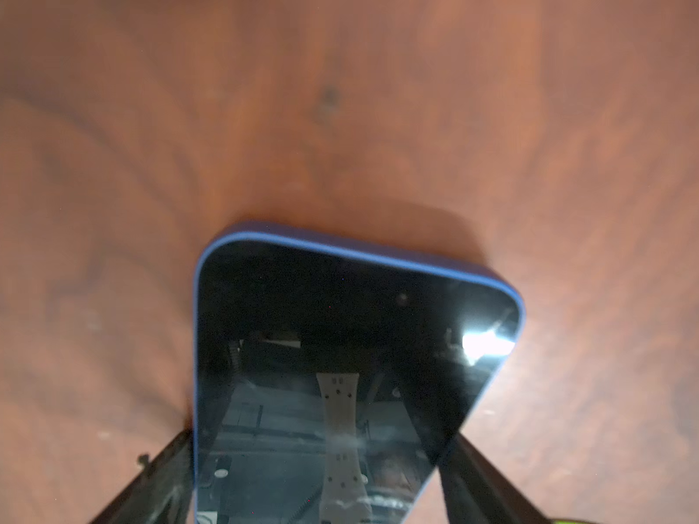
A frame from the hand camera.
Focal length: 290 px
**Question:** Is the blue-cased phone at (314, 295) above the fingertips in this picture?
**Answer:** yes

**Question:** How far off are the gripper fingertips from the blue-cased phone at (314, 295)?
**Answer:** 5.6 cm

